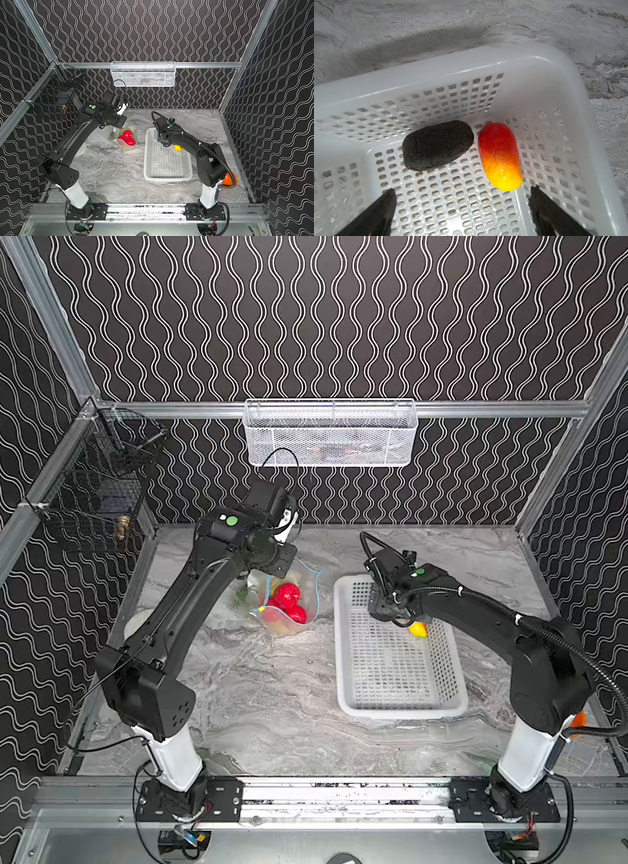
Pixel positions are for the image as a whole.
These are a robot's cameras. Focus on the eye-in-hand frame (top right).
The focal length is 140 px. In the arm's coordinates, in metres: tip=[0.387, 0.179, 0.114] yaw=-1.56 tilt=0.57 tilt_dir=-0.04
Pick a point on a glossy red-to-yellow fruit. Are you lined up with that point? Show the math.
Glossy red-to-yellow fruit: at (499, 153)
Where the gripper would land: (459, 164)
Gap right in the picture ≈ 0.042 m
Gap up in the picture ≈ 0.019 m
Picture right, in the arm's axes = (cos(yaw), sin(yaw)) = (cos(-1.56), sin(-1.56)) = (0.011, -1.000)
Picture up, in the arm's axes = (-sin(yaw), cos(yaw)) = (1.000, 0.011)
Move = gap right * picture right + gap up * picture up = 0.042 * (0.011, -1.000) + 0.019 * (1.000, 0.011) = (0.019, -0.042) m
New position = tip + move = (0.387, 0.179) + (0.019, -0.042) = (0.406, 0.137) m
Length of the move = sqrt(0.019^2 + (-0.042)^2) = 0.046 m
Lined up (within 0.02 m)? 0.046 >= 0.02, so no
